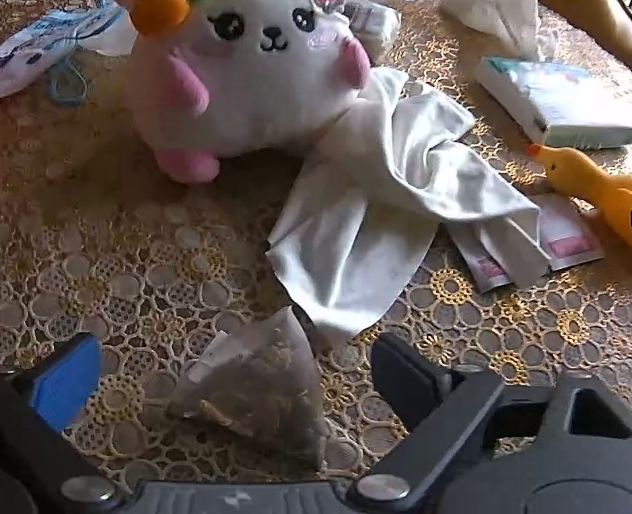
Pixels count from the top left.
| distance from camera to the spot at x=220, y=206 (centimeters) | 22.3 |
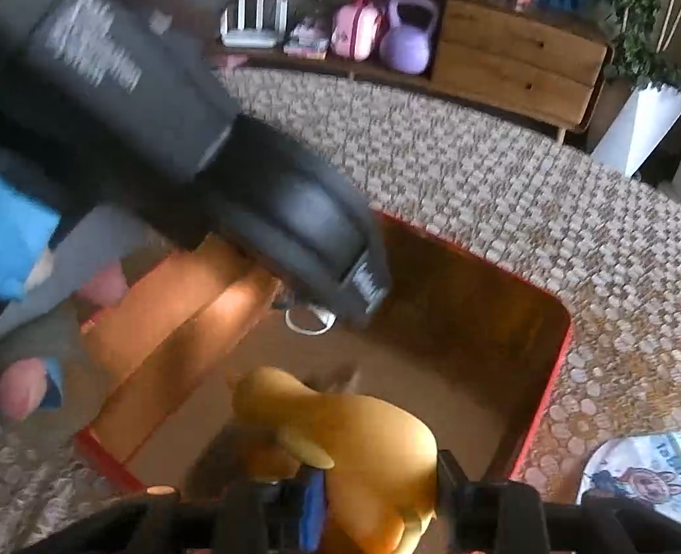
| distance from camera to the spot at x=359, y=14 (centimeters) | 143.1 |
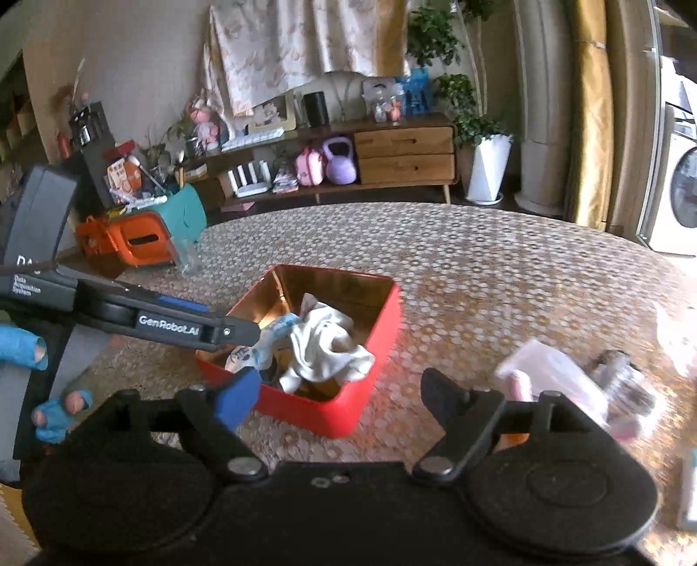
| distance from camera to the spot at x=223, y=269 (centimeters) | 58.7 |
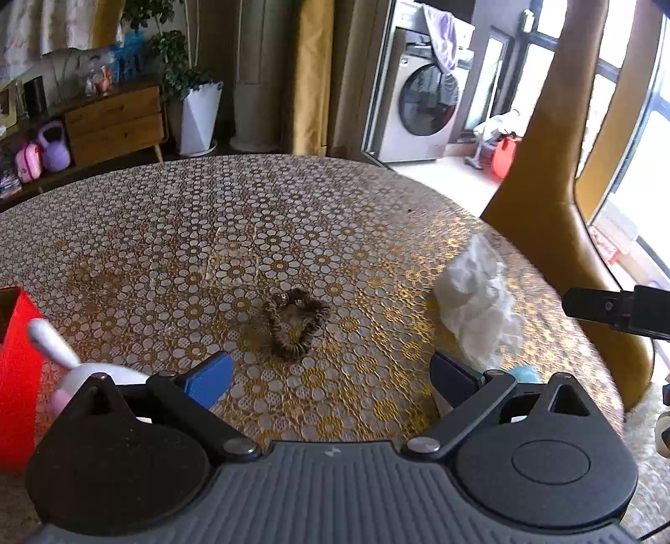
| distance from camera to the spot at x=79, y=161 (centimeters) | 108.7 |
